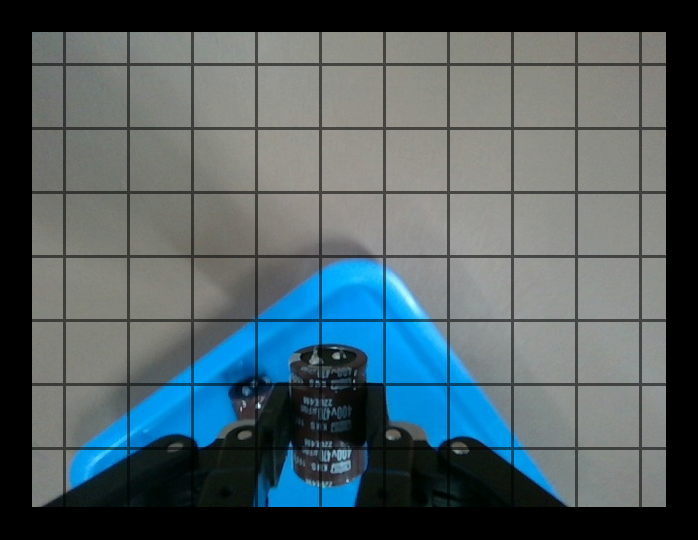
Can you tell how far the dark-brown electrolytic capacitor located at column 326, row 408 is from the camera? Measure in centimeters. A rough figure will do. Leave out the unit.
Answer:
14
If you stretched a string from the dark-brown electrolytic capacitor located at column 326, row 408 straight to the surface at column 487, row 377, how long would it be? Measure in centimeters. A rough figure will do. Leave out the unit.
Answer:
20
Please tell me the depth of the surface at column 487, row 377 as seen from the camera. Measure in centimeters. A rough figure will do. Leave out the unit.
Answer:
29
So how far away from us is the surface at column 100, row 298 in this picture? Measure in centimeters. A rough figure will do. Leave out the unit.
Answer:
25
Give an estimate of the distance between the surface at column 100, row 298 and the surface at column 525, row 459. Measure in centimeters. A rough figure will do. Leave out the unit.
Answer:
32
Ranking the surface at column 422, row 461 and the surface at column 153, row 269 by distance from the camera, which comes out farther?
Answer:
surface at column 153, row 269
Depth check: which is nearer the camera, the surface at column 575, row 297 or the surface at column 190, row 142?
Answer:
surface at column 190, row 142
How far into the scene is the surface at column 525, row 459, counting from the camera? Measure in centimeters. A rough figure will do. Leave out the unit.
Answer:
28
